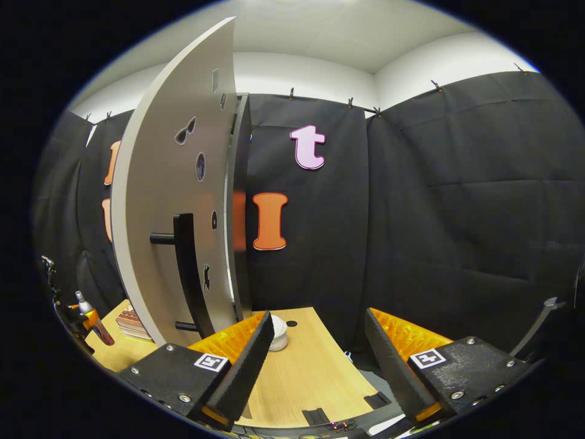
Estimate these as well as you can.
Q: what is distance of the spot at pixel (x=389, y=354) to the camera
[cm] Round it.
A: Approximately 7 centimeters.
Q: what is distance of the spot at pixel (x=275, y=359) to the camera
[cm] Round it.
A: Approximately 52 centimeters.
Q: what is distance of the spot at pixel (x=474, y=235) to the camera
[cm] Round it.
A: Approximately 44 centimeters.
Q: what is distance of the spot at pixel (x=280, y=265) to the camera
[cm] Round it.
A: Approximately 94 centimeters.
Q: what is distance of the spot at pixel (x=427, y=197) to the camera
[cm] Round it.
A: Approximately 65 centimeters.
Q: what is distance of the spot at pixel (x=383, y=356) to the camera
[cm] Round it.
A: Approximately 8 centimeters.
